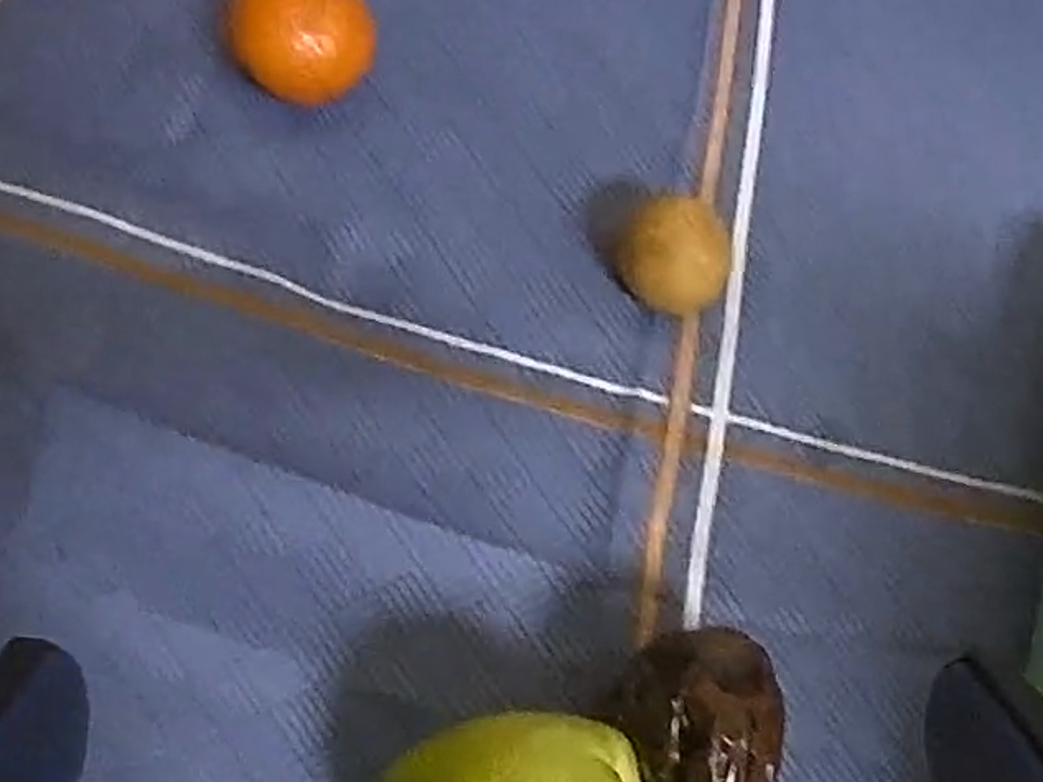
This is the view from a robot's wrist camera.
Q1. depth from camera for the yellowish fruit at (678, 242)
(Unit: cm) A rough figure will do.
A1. about 21cm

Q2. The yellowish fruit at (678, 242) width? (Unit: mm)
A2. about 24mm

